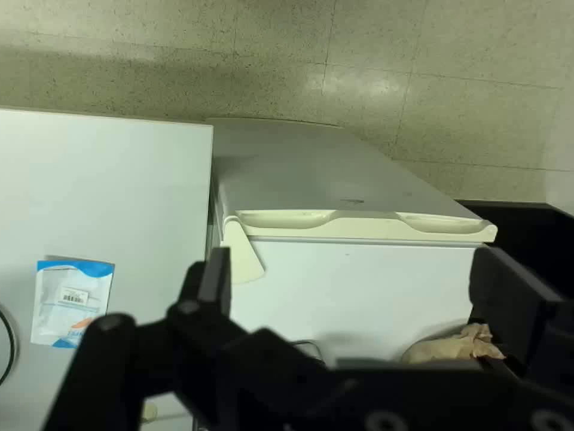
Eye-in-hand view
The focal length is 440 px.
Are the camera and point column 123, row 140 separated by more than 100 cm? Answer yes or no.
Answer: No
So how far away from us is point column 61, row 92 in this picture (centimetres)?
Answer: Roughly 129.1 cm
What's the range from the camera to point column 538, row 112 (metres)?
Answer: Roughly 1.614 m
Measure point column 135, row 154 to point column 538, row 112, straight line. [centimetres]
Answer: Roughly 147.1 cm
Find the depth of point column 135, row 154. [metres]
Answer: Roughly 0.754 m
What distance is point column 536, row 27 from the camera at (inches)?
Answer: Roughly 58.7 in
